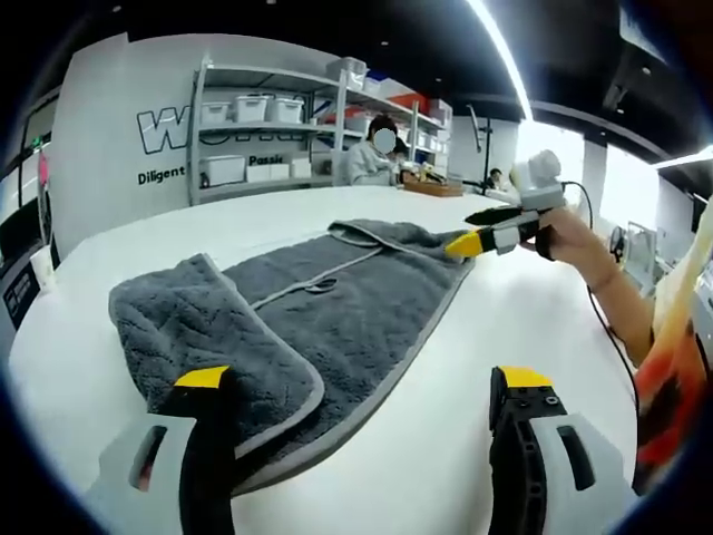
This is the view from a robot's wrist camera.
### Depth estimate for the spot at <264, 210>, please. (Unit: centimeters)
64.1cm, roughly.

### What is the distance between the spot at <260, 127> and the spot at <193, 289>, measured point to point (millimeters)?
Looks like 2172mm.

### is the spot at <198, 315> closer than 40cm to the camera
yep

